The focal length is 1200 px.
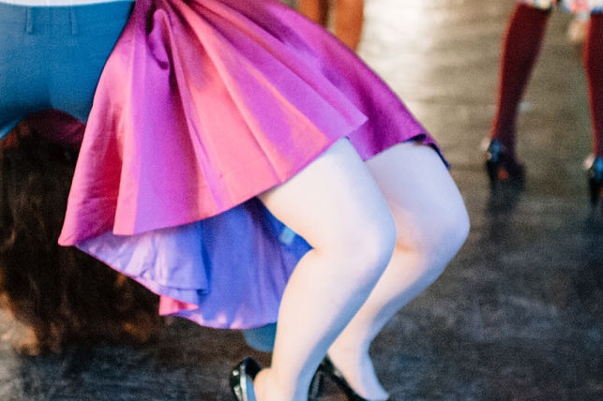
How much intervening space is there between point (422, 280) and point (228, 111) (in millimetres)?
677

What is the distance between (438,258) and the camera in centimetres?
268

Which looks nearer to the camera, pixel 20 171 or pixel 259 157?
pixel 259 157

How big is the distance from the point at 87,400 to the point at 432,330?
102 cm

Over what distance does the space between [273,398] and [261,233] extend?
366 millimetres

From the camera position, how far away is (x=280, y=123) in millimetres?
2304

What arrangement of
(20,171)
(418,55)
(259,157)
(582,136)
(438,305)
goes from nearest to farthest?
(259,157), (20,171), (438,305), (582,136), (418,55)

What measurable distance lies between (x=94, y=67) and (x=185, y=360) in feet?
3.38

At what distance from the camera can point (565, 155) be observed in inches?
191

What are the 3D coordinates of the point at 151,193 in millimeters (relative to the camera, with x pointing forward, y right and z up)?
(2352, -296, 14)

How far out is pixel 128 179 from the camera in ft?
7.73

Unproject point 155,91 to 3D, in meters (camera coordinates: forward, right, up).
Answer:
(2.36, -0.29, 0.22)

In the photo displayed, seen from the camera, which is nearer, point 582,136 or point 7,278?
point 7,278

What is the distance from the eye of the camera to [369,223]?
2345 mm

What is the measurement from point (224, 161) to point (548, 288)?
1663 mm

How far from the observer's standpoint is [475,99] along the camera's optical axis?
213 inches

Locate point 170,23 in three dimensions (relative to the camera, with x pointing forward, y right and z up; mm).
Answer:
(2436, -269, 362)

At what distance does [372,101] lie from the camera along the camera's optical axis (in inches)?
101

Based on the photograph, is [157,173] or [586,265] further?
[586,265]

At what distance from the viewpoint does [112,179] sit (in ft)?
8.14

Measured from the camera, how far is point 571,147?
4.94 m

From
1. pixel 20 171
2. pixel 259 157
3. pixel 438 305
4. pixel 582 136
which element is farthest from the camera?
pixel 582 136

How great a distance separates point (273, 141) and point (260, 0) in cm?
40
